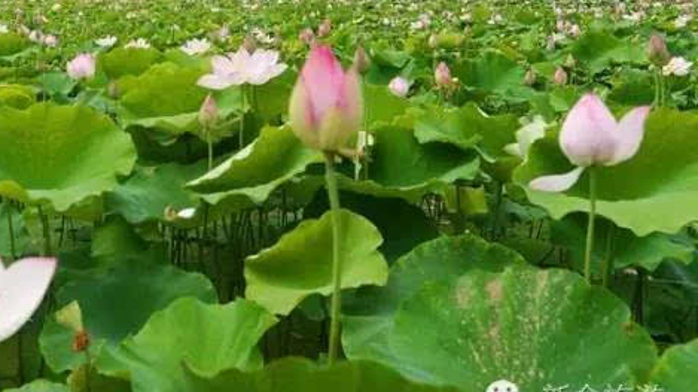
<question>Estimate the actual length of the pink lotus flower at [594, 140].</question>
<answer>About 21 centimeters.</answer>
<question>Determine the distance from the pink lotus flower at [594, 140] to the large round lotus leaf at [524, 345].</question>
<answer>About 32 centimeters.</answer>
